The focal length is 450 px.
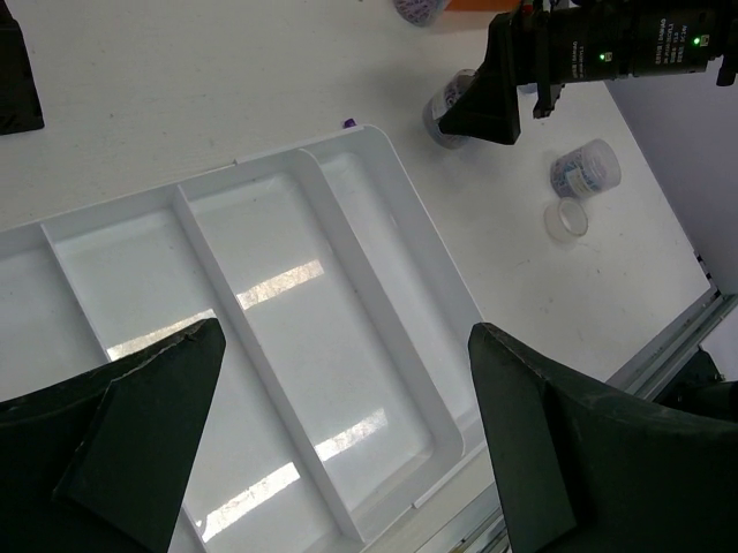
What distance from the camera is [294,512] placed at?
301 mm

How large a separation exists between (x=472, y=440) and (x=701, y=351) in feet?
1.397

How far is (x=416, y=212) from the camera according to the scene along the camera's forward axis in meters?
0.384

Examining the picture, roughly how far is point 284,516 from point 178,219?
21.5 cm

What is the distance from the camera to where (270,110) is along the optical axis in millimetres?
385

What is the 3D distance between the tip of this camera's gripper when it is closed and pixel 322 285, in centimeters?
21.0

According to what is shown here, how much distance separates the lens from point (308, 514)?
11.99 inches

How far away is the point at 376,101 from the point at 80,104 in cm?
25.5

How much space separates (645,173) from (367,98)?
1.511 ft

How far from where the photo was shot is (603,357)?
1.633ft

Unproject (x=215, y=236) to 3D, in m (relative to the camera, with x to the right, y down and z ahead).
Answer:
(-0.105, -0.032, 0.328)

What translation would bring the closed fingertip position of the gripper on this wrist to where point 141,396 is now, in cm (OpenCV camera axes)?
(-4.2, 0.8, -5.2)

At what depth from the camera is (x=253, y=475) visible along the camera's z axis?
0.296 m

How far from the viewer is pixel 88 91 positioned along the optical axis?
1.045 feet

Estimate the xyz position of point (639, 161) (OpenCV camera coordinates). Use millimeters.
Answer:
(407, -174, 654)

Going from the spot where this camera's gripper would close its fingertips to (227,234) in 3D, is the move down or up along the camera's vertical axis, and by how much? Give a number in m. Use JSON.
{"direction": "up", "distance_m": 0.051}

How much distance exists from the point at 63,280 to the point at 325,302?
0.175 metres

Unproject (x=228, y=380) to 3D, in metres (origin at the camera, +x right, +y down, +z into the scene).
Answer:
(-0.089, 0.068, 0.306)

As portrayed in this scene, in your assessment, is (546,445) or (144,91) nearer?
(546,445)

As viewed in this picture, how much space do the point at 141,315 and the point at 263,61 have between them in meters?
0.246

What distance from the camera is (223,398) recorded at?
30.1cm

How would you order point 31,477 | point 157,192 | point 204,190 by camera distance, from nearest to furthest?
point 31,477
point 157,192
point 204,190

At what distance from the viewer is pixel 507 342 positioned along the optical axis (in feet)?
0.385

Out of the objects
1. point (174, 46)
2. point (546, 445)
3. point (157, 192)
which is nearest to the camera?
point (546, 445)

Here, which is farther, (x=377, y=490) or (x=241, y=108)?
(x=241, y=108)

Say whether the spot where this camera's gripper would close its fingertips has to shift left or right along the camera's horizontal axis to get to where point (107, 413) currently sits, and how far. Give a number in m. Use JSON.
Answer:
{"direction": "left", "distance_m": 0.042}
